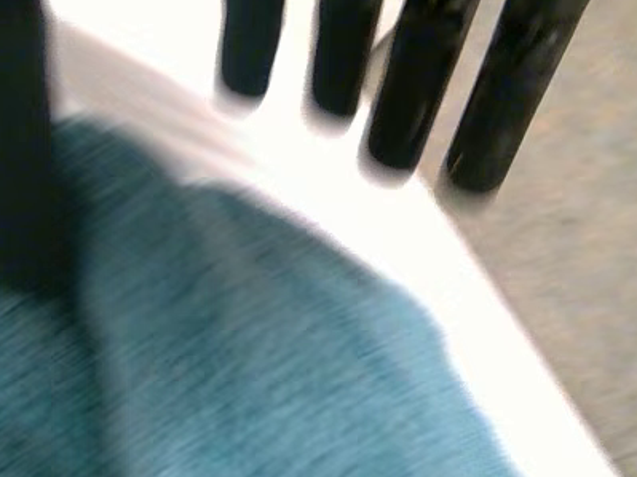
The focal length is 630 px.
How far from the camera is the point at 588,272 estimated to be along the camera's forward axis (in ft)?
2.15

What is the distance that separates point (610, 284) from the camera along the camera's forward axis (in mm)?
639

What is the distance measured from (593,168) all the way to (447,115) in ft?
0.62

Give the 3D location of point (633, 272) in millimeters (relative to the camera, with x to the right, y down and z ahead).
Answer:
(297, 32, 630)

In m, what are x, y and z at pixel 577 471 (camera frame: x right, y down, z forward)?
(0.208, 0.189, 0.529)

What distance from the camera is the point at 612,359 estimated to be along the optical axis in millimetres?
622

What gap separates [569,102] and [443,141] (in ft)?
0.48

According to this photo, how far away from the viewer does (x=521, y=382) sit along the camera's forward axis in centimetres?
56.8

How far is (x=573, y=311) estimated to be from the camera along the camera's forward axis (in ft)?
2.14

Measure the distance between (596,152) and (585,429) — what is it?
0.28m

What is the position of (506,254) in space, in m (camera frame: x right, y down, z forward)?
(0.202, 0.018, 0.708)

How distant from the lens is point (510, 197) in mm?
721

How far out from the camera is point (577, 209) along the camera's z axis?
675mm

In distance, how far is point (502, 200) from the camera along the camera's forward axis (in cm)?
72.8

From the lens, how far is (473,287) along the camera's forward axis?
0.64 m

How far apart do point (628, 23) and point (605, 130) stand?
4.59 inches
